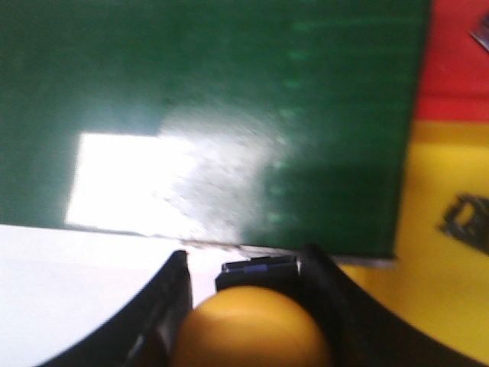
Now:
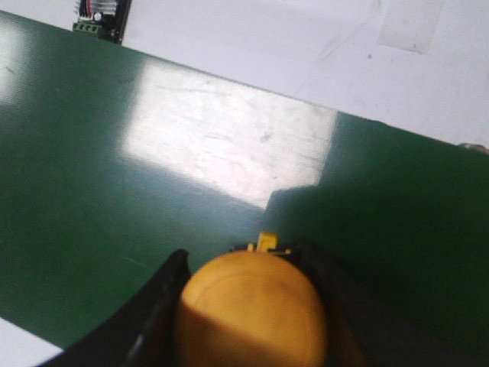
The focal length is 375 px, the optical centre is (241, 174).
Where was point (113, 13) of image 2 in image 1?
out of view
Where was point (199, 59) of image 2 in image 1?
out of view
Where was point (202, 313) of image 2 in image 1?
moved
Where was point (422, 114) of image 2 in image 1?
out of view
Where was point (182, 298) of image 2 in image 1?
on the gripper
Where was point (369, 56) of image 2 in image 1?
out of view
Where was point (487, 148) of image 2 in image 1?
out of view
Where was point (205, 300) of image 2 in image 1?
moved
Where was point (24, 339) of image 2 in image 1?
out of view
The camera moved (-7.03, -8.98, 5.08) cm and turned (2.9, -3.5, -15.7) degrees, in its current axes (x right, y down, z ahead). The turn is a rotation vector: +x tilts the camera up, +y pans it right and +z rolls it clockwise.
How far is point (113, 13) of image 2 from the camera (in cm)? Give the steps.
Match in image 1: out of view, so can't triangulate
Estimated depth ≈ 25.1 cm
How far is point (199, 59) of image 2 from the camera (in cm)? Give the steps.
Match in image 1: out of view, so can't triangulate
Estimated depth ≈ 24.7 cm
